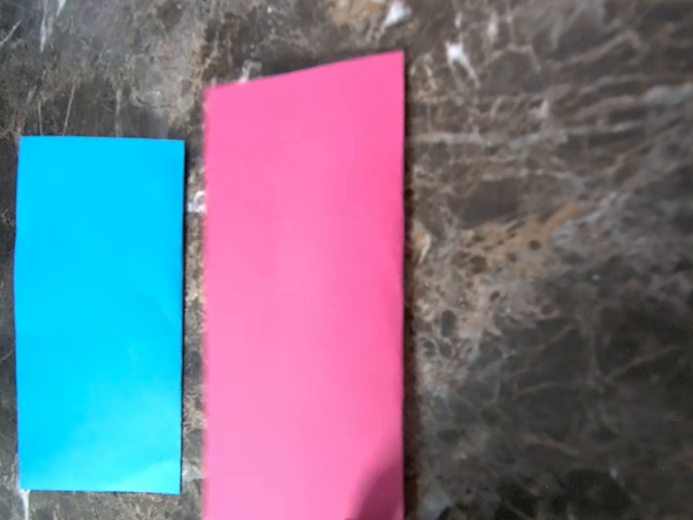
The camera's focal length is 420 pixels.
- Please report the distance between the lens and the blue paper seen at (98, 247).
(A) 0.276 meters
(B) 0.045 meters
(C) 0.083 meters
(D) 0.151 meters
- D
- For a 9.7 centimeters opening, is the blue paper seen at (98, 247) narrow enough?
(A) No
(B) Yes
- B
